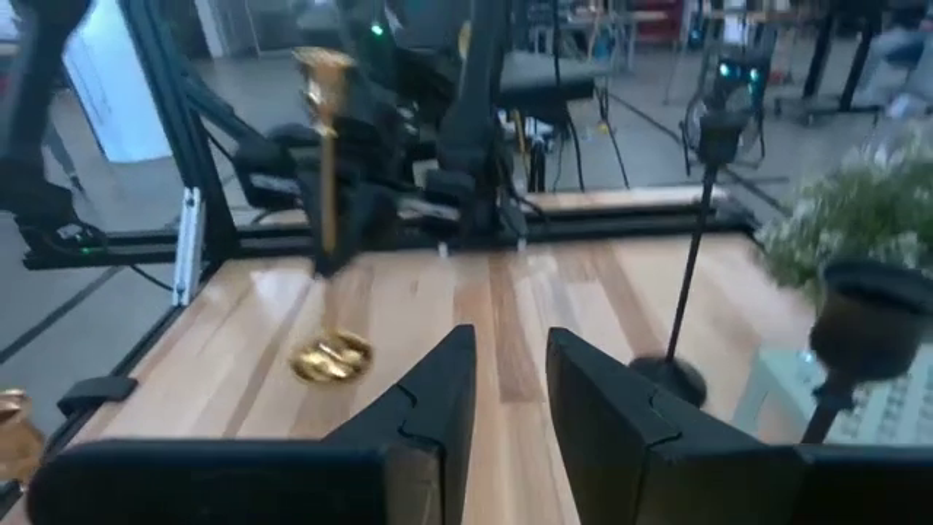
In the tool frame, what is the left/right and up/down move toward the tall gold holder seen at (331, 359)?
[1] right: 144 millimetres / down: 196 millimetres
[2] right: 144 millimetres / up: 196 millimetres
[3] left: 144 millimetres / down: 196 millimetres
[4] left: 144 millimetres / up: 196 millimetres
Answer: 3
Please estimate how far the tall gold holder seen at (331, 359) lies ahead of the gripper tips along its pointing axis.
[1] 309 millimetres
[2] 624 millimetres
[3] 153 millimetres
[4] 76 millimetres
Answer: 1
